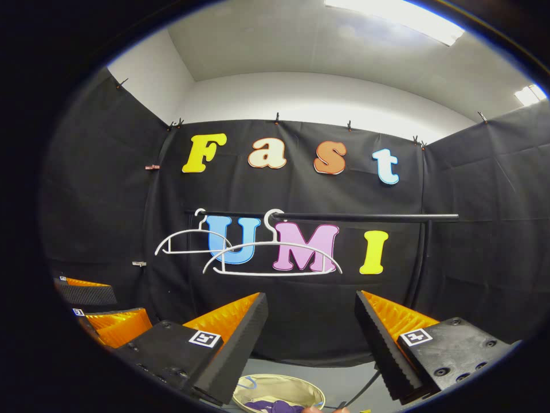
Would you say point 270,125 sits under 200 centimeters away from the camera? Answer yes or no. Yes
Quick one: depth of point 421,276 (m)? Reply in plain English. The distance from the camera to point 421,276 is 0.221 meters.
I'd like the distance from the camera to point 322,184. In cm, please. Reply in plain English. The camera sees point 322,184 at a depth of 99.8 centimeters.
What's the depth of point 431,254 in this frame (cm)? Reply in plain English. Point 431,254 lies at roughly 75.0 centimeters from the camera.
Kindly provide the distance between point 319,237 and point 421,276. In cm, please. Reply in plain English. As the crow flies, point 319,237 to point 421,276 is 69.4 centimeters.
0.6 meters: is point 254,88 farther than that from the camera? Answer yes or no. Yes
